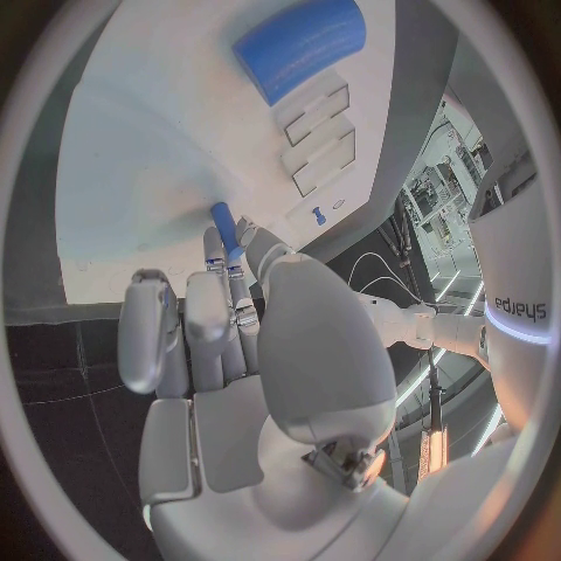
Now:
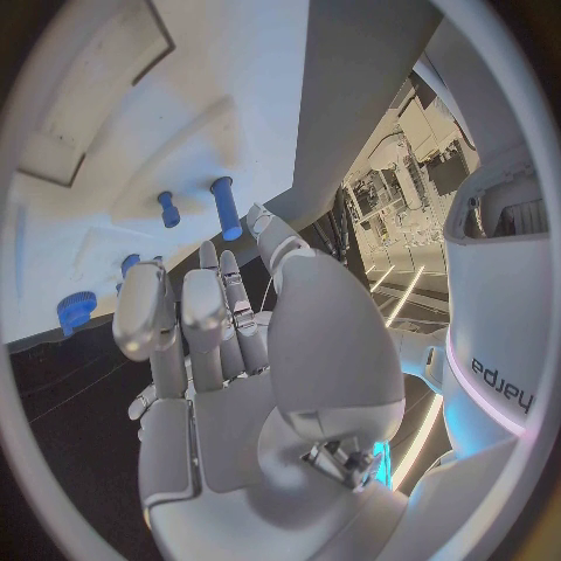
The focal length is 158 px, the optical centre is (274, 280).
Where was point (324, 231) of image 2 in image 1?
[388, 236]
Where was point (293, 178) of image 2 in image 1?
[371, 193]
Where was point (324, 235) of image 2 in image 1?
[388, 239]
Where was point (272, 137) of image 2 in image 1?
[363, 176]
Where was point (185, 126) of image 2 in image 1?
[334, 177]
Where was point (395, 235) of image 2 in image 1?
[458, 235]
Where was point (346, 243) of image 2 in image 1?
[408, 244]
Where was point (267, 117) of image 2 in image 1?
[363, 168]
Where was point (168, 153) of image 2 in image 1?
[324, 188]
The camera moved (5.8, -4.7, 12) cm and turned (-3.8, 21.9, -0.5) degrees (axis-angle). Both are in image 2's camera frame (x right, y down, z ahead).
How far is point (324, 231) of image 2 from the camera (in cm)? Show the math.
In image 1: (388, 236)
Lens distortion: too large to triangulate
Depth by eye ≈ 65.5 cm
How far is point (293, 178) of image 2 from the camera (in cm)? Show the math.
In image 1: (371, 193)
Lens distortion: too large to triangulate
Depth by eye ≈ 20.1 cm
